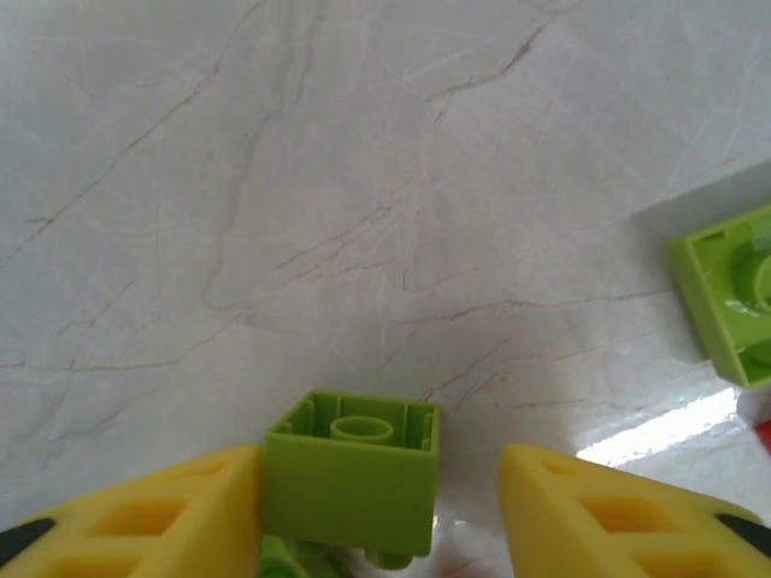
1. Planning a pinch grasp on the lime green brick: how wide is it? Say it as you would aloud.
Thirty-two millimetres.
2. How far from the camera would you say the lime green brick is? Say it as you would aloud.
Eighty-three millimetres.
